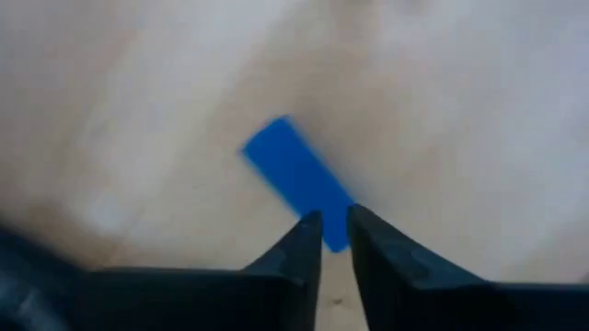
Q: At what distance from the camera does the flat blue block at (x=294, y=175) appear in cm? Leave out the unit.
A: 13.5
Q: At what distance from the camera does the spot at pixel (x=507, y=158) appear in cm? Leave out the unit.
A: 15.6
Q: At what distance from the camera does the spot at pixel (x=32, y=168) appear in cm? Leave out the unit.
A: 14.8
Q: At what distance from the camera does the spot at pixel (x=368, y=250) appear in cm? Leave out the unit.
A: 7.9
